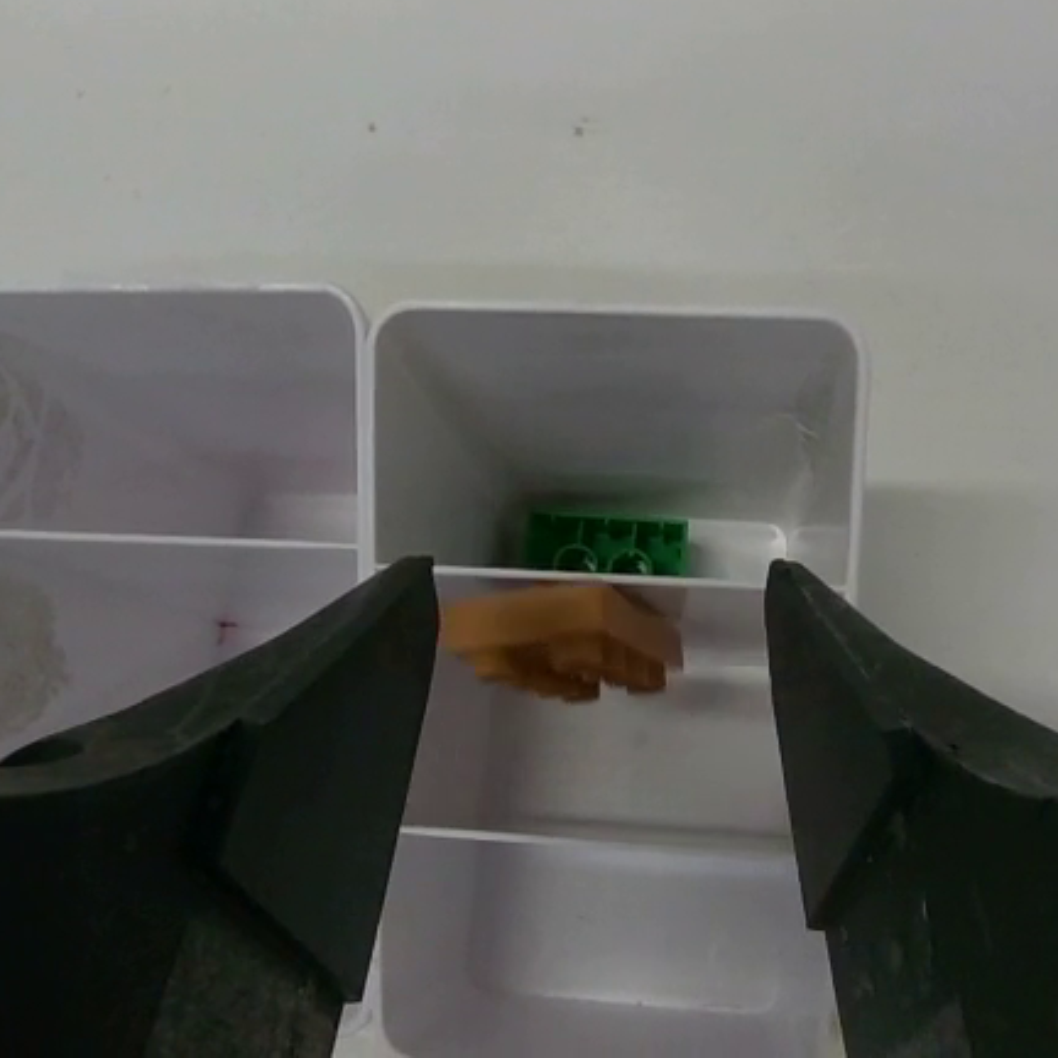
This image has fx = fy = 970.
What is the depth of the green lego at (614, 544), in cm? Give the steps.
Actual span ≈ 4.7 cm
Edges: (525, 538), (686, 549)
Span in pixels = √((686 - 525)² + (549 - 538)²) = 161 px
Distance = focal length × actual span / span in pixels = 970 × 4.7 / 161 = 28.3 cm
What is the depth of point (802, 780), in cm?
11.8
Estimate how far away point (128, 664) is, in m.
0.261
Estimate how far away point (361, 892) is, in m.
0.113
